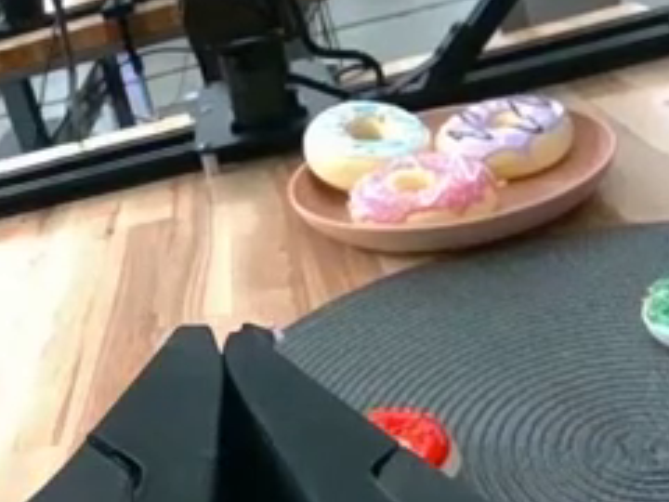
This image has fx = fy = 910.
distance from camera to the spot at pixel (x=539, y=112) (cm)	59.7
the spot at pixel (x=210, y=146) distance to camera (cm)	75.2
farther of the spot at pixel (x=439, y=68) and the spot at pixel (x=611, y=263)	spot at pixel (x=439, y=68)
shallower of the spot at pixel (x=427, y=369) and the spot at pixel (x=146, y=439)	spot at pixel (x=146, y=439)
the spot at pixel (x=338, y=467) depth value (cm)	7.1
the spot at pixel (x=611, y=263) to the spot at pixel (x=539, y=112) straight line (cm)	14.2
